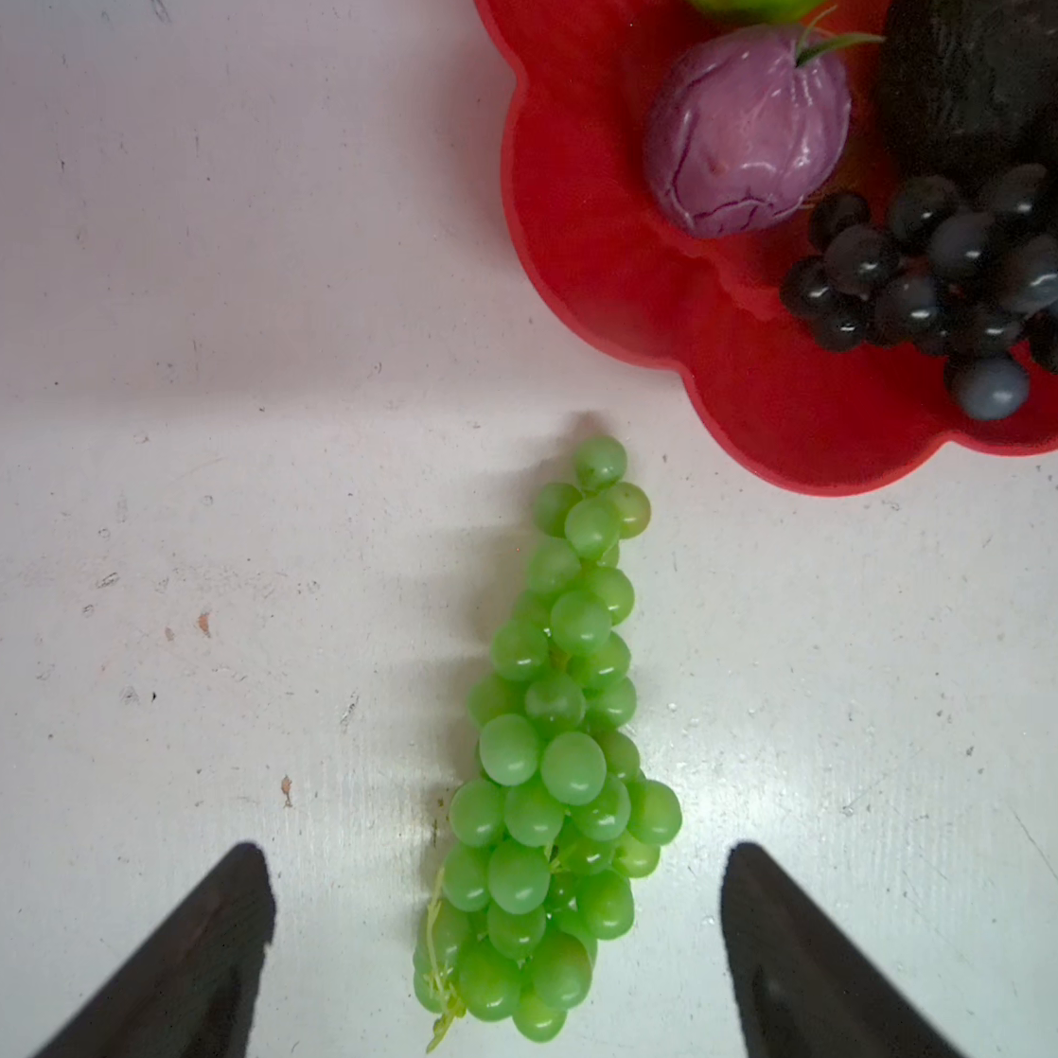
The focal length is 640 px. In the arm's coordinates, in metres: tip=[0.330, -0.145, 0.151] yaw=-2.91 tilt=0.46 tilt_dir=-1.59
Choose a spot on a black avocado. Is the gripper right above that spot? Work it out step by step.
Black avocado: pixel (991, 54)
Where the gripper would land: (445, 662)
Error right in the picture ≈ 0.161 m
Error up in the picture ≈ 0.179 m
Picture right, in the arm's axes = (cos(yaw), sin(yaw)) = (cos(-2.91), sin(-2.91)) = (-0.973, -0.230)
Picture up, in the arm's axes = (-sin(yaw), cos(yaw)) = (0.230, -0.973)
Move = error right * picture right + error up * picture up = 0.161 * (-0.973, -0.230) + 0.179 * (0.230, -0.973) = (-0.115, -0.211) m
New position = tip + move = (0.330, -0.145) + (-0.115, -0.211) = (0.215, -0.356) m
Distance to move = sqrt((-0.115)^2 + (-0.211)^2) = 0.240 m
Lined up (within 0.02 m)? 0.240 >= 0.02, so no
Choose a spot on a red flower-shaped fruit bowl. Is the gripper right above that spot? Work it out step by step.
Red flower-shaped fruit bowl: pixel (826, 421)
Where the gripper would land: (445, 662)
Error right in the picture ≈ 0.122 m
Error up in the picture ≈ 0.078 m
Picture right, in the arm's axes = (cos(yaw), sin(yaw)) = (cos(-2.91), sin(-2.91)) = (-0.973, -0.230)
Picture up, in the arm's axes = (-sin(yaw), cos(yaw)) = (0.230, -0.973)
Move = error right * picture right + error up * picture up = 0.122 * (-0.973, -0.230) + 0.078 * (0.230, -0.973) = (-0.101, -0.104) m
New position = tip + move = (0.330, -0.145) + (-0.101, -0.104) = (0.229, -0.249) m
Distance to move = sqrt((-0.101)^2 + (-0.104)^2) = 0.145 m
Lined up (within 0.02 m)? 0.145 >= 0.02, so no
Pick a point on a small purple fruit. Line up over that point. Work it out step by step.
Small purple fruit: pixel (750, 110)
Where the gripper would land: (445, 662)
Error right in the picture ≈ 0.084 m
Error up in the picture ≈ 0.157 m
Picture right, in the arm's axes = (cos(yaw), sin(yaw)) = (cos(-2.91), sin(-2.91)) = (-0.973, -0.230)
Picture up, in the arm's axes = (-sin(yaw), cos(yaw)) = (0.230, -0.973)
Move = error right * picture right + error up * picture up = 0.084 * (-0.973, -0.230) + 0.157 * (0.230, -0.973) = (-0.046, -0.172) m
New position = tip + move = (0.330, -0.145) + (-0.046, -0.172) = (0.284, -0.317) m
Distance to move = sqrt((-0.046)^2 + (-0.172)^2) = 0.178 m
Lined up before the move (within 0.02 m)? 0.178 >= 0.02, so no
